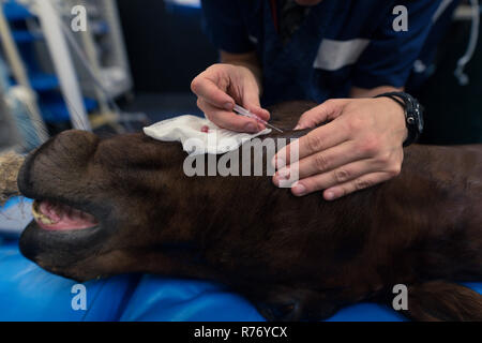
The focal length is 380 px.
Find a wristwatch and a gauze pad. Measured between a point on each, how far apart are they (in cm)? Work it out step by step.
Wristwatch: at (409, 114), depth ≈ 49.5 cm
Gauze pad: at (199, 135), depth ≈ 43.1 cm
Gap across the image ≈ 27.2 cm
Depth gap = 49.5 - 43.1 = 6.4 cm
Straight-line distance = √(gap across the image² + depth gap²) = √(27.2² + 6.4²) = 27.9 cm
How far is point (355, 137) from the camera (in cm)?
44.8
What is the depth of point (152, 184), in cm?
43.0
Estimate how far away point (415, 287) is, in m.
0.513
